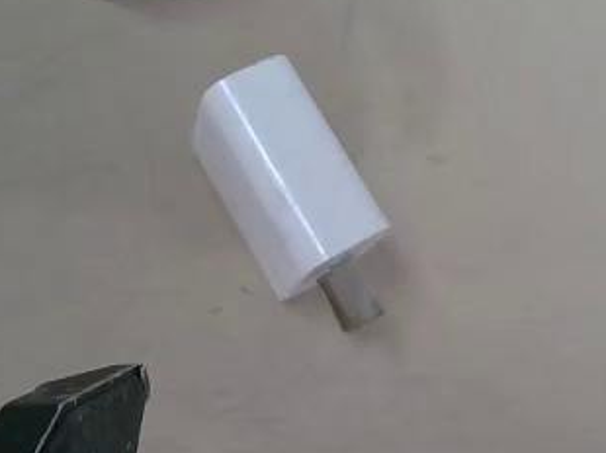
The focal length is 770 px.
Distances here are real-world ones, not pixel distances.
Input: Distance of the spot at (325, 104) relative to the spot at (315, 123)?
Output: Best guess: 38mm.
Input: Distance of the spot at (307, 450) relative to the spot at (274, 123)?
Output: Best guess: 73mm.
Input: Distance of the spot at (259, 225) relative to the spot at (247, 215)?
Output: Best guess: 5mm.
